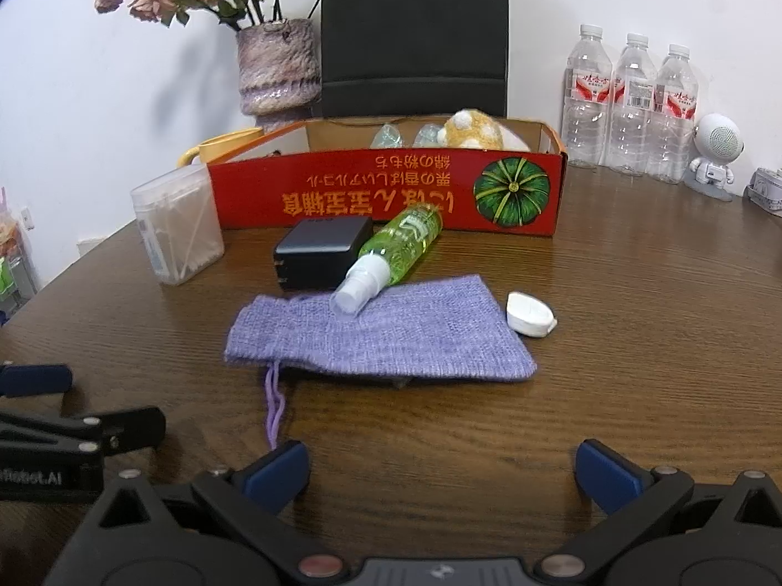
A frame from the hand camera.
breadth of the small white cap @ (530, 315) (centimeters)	2.8
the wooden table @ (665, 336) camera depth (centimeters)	21.8
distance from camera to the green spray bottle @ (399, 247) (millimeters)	243
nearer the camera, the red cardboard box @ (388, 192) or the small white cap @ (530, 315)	small white cap
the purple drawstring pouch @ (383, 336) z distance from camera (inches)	7.5
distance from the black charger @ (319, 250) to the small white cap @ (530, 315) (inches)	5.1
